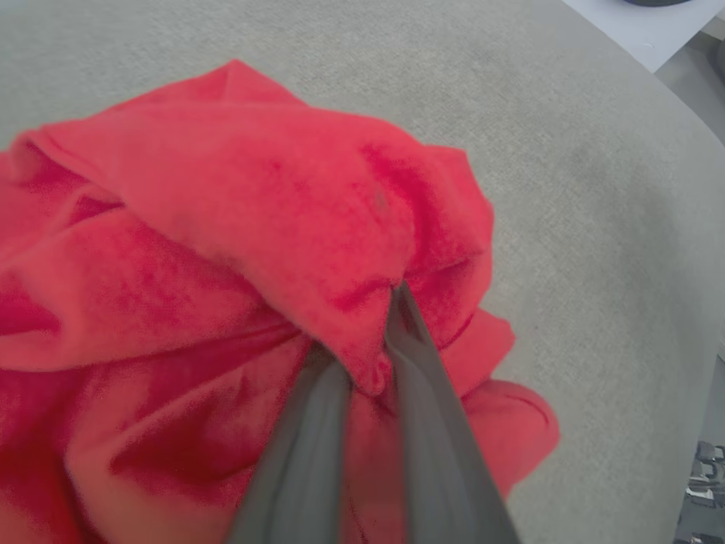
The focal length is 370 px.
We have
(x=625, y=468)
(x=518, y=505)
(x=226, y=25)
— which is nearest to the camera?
(x=518, y=505)

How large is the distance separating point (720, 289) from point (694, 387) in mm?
106

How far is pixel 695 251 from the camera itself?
272 mm

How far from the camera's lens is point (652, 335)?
222 mm

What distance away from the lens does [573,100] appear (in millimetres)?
308

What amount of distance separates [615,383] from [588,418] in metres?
0.031

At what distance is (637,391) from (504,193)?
0.459ft

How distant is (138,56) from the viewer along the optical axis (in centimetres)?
21.3

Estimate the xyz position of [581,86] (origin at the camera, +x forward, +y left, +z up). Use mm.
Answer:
(325, -206, 175)

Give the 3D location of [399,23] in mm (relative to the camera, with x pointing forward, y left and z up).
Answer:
(292, -29, 204)

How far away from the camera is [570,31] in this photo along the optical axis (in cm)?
38.1

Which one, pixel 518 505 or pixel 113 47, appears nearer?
pixel 518 505

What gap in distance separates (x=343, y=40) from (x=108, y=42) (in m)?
0.148

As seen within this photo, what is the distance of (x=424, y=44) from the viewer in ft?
0.938

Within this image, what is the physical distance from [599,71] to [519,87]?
0.140 m

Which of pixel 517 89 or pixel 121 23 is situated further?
pixel 517 89

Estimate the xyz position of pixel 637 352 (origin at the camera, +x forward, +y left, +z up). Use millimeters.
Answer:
(211, -166, -49)

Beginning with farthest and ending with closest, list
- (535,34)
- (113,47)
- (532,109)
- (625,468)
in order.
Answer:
(535,34)
(532,109)
(113,47)
(625,468)

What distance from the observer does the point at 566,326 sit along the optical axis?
0.656ft

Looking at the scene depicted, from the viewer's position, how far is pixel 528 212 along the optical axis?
0.226 meters

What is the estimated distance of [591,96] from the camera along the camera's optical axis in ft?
1.058

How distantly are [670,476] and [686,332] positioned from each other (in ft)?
0.328

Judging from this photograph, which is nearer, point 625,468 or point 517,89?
point 625,468
